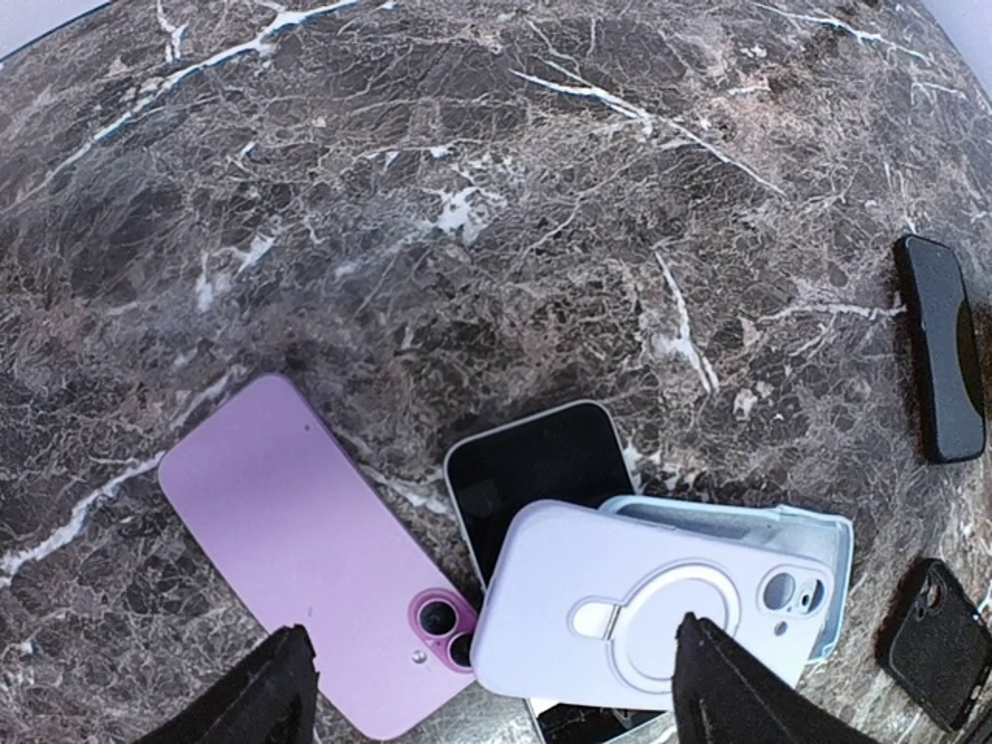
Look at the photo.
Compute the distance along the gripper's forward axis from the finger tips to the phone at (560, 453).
0.112 metres
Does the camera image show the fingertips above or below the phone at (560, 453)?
below
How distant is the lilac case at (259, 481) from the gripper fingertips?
0.130 metres
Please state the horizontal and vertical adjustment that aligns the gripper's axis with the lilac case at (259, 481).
left by 0.088 metres and down by 0.027 metres
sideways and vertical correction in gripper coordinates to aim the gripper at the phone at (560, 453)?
right by 0.027 metres and down by 0.024 metres
